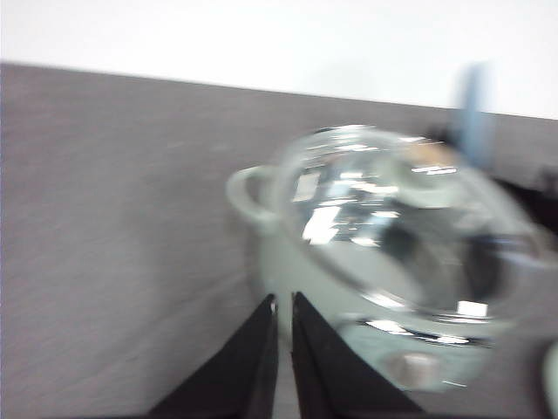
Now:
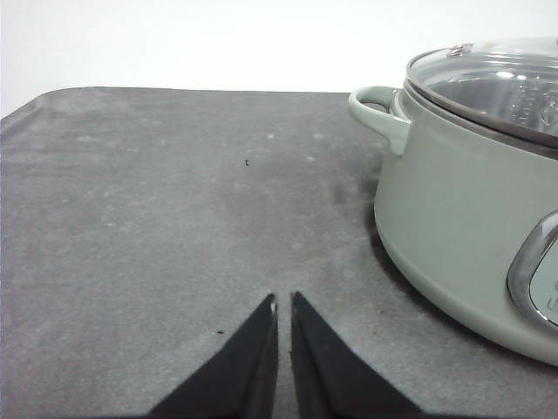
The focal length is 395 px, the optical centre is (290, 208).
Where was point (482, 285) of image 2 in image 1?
hidden
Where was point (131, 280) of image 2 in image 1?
[56, 311]
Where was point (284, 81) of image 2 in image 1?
[189, 72]
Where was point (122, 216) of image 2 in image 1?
[39, 243]
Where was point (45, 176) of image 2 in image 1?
out of view
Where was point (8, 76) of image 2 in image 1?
out of view
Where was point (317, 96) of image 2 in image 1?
[221, 91]
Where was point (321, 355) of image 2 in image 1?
on the gripper
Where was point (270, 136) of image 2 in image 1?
[174, 145]
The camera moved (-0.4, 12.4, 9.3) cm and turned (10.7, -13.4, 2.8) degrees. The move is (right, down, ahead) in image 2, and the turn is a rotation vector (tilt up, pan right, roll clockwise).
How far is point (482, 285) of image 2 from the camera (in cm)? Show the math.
Same point in image 1: hidden, so can't triangulate
Depth by eye ≈ 22.3 cm
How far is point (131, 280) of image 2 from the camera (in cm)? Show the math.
Same point in image 1: (56, 311)
Lens distortion: small
With the camera's turn undone = (56, 311) rotated by (-10.7, 13.4, -2.8) degrees = (163, 389)
Parallax in y = 389 - 280 = 109 px
Pixels from centre = 389 - 208 = 181 px
Depth = (focal length * move down - pixels from centre * move ahead) / parallax = (395 * 12.4 - 181 * 9.3) / 109 = (4898 - 1683.3) / 109 = 3214.7 / 109 = 29.5 cm
